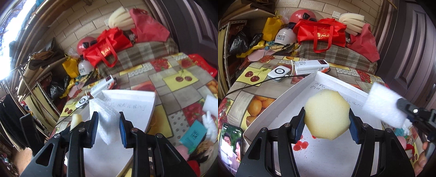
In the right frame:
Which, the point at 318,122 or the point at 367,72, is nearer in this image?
the point at 318,122

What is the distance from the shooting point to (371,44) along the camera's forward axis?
0.57 meters

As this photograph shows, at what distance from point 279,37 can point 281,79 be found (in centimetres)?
52.5

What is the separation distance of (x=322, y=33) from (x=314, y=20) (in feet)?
0.67

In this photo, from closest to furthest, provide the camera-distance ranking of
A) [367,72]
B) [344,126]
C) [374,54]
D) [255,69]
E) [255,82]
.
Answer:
[344,126]
[255,82]
[255,69]
[374,54]
[367,72]

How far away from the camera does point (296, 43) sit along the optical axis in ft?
2.03

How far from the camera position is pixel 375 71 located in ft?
2.35

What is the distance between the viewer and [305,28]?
46.4 cm

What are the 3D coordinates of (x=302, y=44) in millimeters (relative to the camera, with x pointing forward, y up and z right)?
(540, 328, -171)

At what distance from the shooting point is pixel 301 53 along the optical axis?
577mm

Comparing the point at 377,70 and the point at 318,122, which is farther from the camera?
the point at 377,70

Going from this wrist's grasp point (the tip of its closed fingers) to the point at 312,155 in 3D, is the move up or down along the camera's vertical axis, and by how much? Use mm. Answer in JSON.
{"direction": "down", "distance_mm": 86}

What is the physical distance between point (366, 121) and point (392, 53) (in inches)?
33.41

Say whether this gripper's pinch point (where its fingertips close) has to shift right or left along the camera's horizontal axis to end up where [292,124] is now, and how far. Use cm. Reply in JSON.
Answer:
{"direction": "left", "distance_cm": 3.4}

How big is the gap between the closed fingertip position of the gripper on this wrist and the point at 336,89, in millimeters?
185

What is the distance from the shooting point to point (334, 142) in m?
0.15

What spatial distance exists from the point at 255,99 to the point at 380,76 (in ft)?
3.31

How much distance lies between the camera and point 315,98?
11.0 centimetres

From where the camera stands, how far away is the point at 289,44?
1.915ft

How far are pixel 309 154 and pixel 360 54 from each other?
733 millimetres

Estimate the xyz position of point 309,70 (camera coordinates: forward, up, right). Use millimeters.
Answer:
(328, 76, -68)

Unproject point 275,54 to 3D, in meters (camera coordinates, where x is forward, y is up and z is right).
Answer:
(0.518, 0.261, -0.382)

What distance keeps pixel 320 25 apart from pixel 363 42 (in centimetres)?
37.4

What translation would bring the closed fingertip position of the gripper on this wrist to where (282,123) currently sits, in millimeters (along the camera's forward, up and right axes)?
(18, -38, -92)

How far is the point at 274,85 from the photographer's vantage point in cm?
23.3

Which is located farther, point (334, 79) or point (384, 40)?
point (384, 40)

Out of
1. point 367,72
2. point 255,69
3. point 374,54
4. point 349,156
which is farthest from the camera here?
point 367,72
